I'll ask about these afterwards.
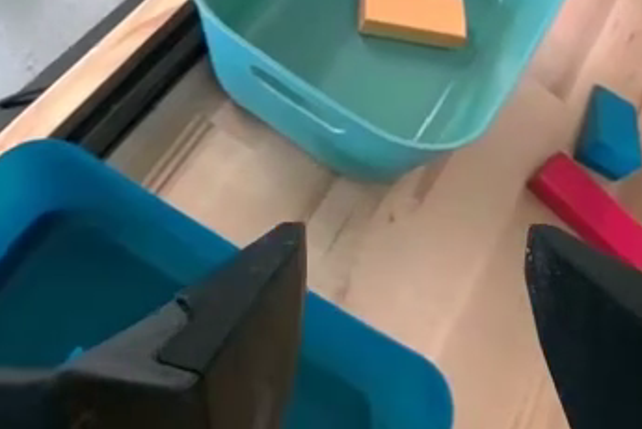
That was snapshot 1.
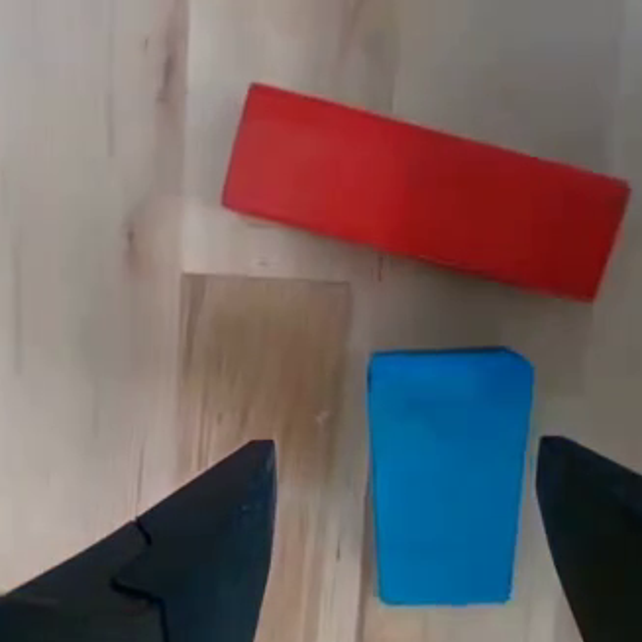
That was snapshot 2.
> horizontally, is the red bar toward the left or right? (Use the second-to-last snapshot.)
Right
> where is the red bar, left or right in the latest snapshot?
Right
